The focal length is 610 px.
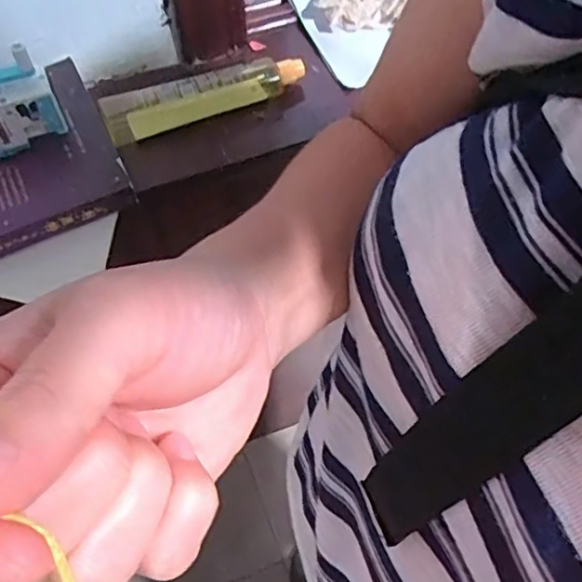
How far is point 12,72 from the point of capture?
50.4cm

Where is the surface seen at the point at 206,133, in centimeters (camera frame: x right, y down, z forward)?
(-8.3, -15.3, 60.1)

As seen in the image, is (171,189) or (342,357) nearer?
(342,357)

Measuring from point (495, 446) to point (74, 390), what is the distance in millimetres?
143

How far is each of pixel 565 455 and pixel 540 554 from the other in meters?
0.033

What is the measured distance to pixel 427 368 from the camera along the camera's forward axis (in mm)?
223

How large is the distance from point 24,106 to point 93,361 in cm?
45.9

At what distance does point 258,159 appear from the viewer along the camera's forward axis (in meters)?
0.588

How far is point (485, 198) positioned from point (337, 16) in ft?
1.668

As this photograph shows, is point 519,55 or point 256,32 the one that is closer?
point 519,55

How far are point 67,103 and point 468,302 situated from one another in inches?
19.53

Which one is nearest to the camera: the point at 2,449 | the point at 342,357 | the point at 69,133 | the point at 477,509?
the point at 2,449

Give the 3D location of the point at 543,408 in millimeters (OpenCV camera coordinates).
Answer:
(79, 37, 191)

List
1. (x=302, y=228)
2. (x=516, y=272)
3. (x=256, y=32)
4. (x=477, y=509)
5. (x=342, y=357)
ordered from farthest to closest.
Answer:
(x=256, y=32)
(x=342, y=357)
(x=302, y=228)
(x=477, y=509)
(x=516, y=272)

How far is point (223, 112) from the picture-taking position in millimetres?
611

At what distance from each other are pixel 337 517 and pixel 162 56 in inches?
19.52

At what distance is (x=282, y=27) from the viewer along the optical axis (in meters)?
0.676

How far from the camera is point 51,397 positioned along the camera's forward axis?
11.9cm

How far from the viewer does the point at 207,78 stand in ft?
1.965

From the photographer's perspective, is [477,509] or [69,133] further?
[69,133]

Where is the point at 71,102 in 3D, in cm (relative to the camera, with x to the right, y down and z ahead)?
(-20.9, -17.8, 58.3)

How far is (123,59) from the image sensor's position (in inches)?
24.33

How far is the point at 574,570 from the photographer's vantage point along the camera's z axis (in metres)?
0.181
